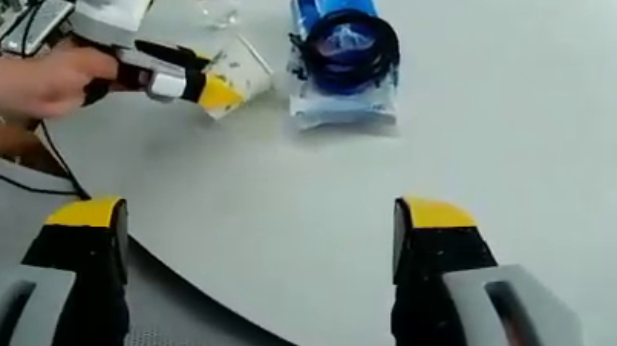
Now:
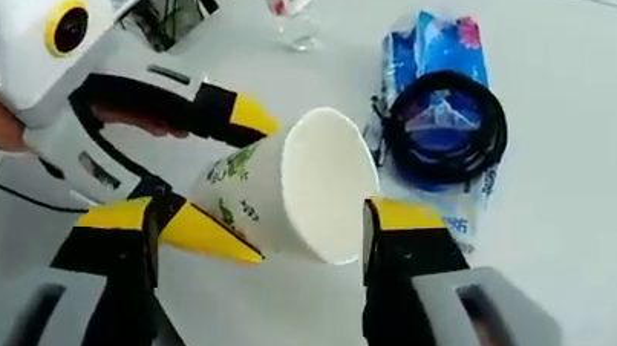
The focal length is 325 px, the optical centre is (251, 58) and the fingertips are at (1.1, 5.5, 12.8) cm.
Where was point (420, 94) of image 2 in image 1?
[325, 29]
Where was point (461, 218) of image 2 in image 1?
[379, 103]
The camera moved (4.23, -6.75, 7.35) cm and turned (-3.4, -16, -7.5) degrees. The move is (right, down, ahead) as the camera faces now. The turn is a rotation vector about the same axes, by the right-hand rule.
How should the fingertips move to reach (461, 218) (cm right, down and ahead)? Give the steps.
Match in image 1: (379, 103)
Lens distortion: too large to triangulate
Depth ≈ 17.5 cm
Right of the camera ≈ 15.0 cm
Down from the camera ≈ 11.4 cm
From the fingertips = (right, down, depth) - fingertips = (15.0, 11.4, 17.5) - (1.1, 5.5, 12.8) = (13.9, 5.9, 4.7) cm
Between the fingers? no
